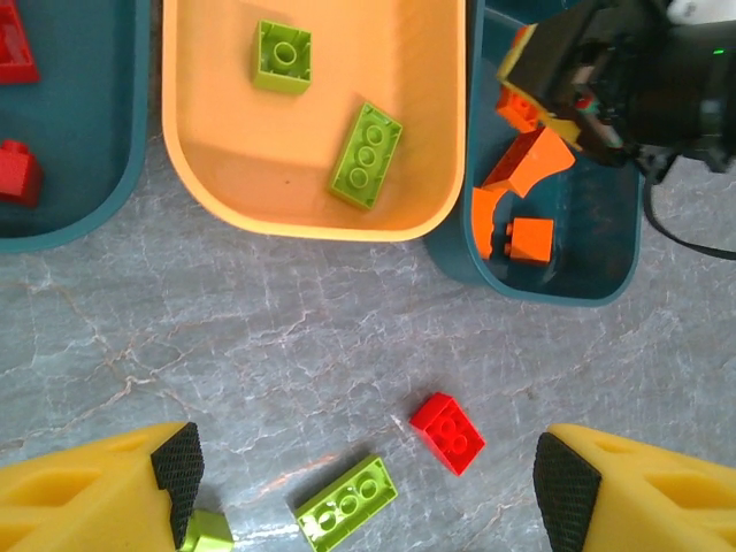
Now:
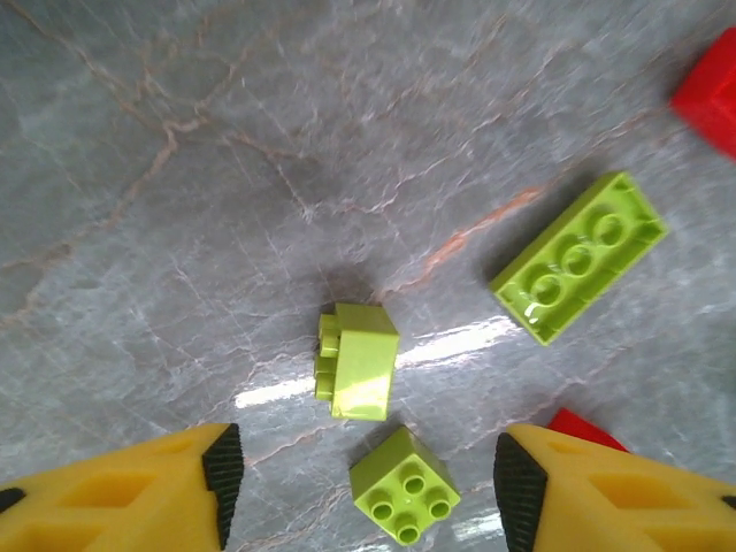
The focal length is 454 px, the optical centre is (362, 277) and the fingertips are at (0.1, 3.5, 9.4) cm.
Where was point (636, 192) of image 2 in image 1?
[385, 469]
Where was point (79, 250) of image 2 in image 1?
[30, 445]
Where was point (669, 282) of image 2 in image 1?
[399, 523]
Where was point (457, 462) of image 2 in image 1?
out of view
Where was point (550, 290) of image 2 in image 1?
[329, 521]
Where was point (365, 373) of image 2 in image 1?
out of view
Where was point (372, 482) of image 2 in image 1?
out of view
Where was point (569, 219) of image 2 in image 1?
[349, 477]
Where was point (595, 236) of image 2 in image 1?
[360, 490]
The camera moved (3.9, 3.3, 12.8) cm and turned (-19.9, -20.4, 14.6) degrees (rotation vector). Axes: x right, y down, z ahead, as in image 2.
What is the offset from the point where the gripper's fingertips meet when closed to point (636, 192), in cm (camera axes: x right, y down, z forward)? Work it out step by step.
Same point in image 1: (385, 469)
Lens distortion: small
Without the rotation = (385, 469) rotated by (19.9, 20.4, -14.6) degrees = (579, 278)
Disparity in y = 278 - 192 = 86 px
Pixels from centre = 278 - 277 = 1 px
Depth = (focal length * move down - pixels from centre * move ahead) / disparity = (454 * 3.3 - 1 * 12.8) / 86 = (1498.2 - 12.8) / 86 = 1485.4 / 86 = 17.3 cm
Right of the camera ≈ 10.6 cm
Down from the camera ≈ -3.3 cm
Offset = (right, down, depth) - fingertips = (10.6, -3.3, 17.3) - (0.1, 3.5, 9.4) = (10.5, -6.8, 7.9) cm
Between the fingers? no
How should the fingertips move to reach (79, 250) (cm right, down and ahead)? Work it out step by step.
Same point in image 1: (30, 445)
Lens distortion: small
Without the rotation = (30, 445) rotated by (19.9, 20.4, -14.6) degrees = (270, 311)
Disparity in x = 270 - 79 = 191 px
Pixels from centre = 270 - 362 = -92 px
Depth = (focal length * move right - pixels from centre * move ahead) / disparity = (454 * 3.9 - (-92) * 12.8) / 191 = (1770.6 - (-1177.6)) / 191 = 2948.2 / 191 = 15.4 cm
Right of the camera = (x - centre x) * depth / focal length = (79 - 362) * 15.4 / 454 = -9.6 cm
Down from the camera = (y - centre y) * depth / focal length = (250 - 277) * 15.4 / 454 = -0.9 cm
Offset = (right, down, depth) - fingertips = (-9.6, -0.9, 15.4) - (0.1, 3.5, 9.4) = (-9.7, -4.4, 6.0) cm
Between the fingers? no
